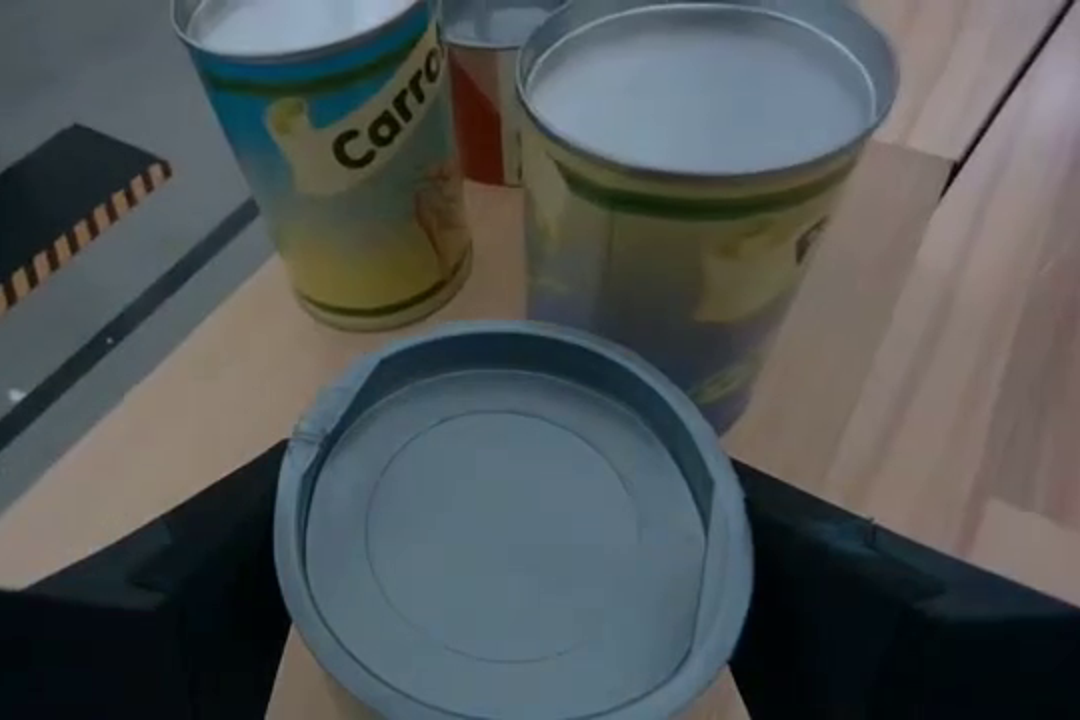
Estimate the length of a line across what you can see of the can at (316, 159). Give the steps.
True size ≈ 5.8 cm
Edge pixels: (242, 169), (452, 142)
Size in the image = √((452 - 242)² + (169 - 142)²) = 212 px
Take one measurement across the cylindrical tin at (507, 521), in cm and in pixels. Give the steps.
True size ≈ 6.0 cm
Edge pixels: (277, 521), (745, 521)
Size in the image = 745 - 277 = 468 px
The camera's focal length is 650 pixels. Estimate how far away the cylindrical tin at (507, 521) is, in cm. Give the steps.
Distance from the camera = focal length × true size / size in the image = 650 × 6.0 / 468 = 8.3 cm
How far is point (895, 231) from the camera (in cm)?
21.8
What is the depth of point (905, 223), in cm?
21.9
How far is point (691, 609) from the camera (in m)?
0.081
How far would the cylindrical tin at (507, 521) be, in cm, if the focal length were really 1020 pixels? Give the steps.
Distance from the camera = focal length × true size / size in the image = 1020 × 6.0 / 468 = 13.1 cm
